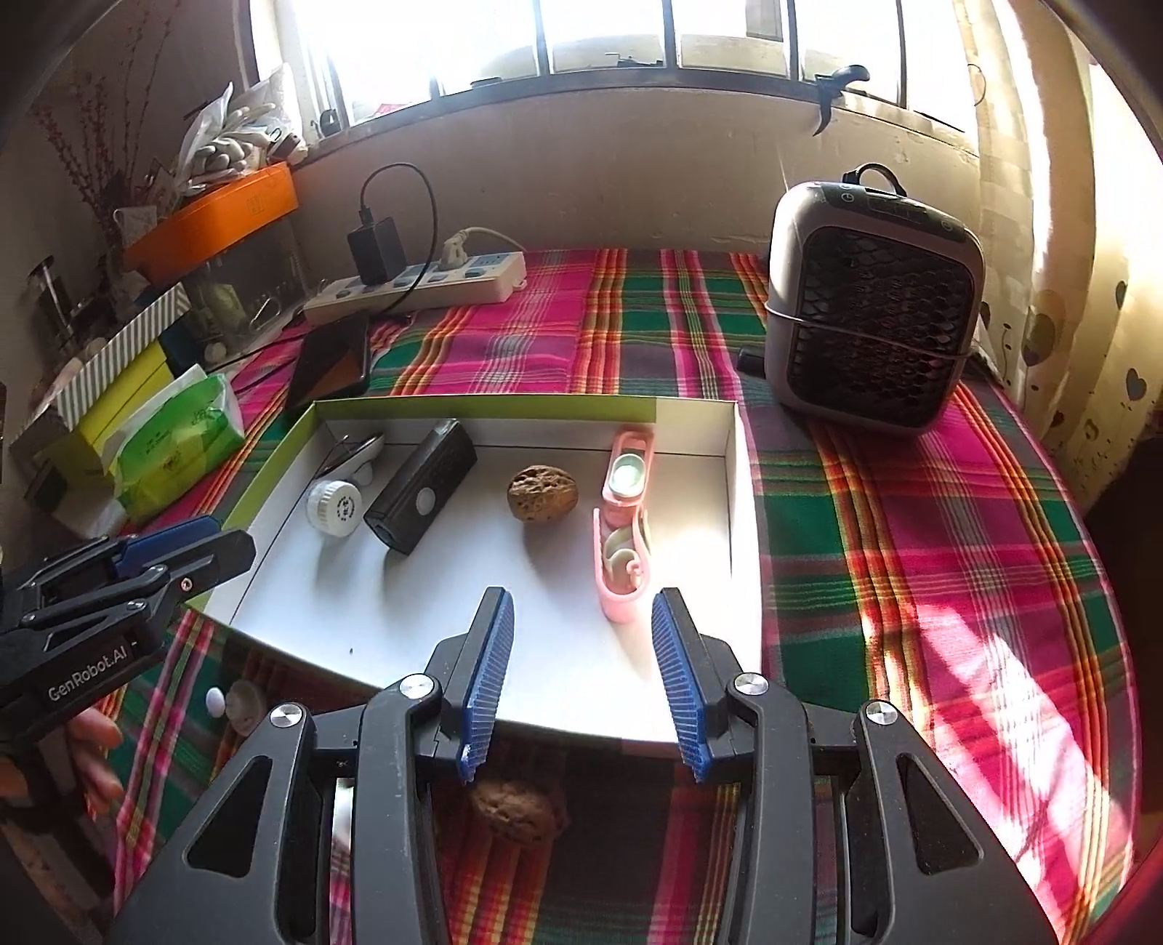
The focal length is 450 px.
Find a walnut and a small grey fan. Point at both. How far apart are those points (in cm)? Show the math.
Walnut: at (544, 493), depth ≈ 18.2 cm
Small grey fan: at (872, 306), depth ≈ 16.7 cm
Difference in the image plane ≈ 17.8 cm
Depth difference = 18.2 − 16.7 = 1.5 cm
Distance = √(difference in the image plane² + depth difference²) = √(17.8² + 1.5²) = 17.9 cm
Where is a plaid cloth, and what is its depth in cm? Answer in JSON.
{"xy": [908, 524], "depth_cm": 17.7}
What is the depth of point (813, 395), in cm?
21.3
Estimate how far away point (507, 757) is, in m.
0.13
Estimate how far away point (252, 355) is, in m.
0.41
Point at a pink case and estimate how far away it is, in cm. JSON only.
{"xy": [622, 517], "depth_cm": 17.9}
